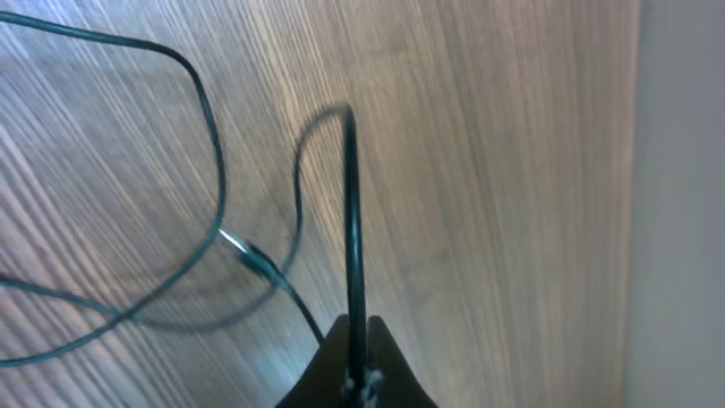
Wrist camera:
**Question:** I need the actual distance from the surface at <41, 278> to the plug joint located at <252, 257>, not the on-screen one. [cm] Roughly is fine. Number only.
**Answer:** 11

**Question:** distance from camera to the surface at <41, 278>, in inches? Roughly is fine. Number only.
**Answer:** 7

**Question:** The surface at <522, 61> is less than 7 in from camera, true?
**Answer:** no

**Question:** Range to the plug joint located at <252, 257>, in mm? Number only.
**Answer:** 236

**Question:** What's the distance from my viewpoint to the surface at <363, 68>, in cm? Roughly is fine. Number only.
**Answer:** 24

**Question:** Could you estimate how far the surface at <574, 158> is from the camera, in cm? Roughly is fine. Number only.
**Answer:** 37

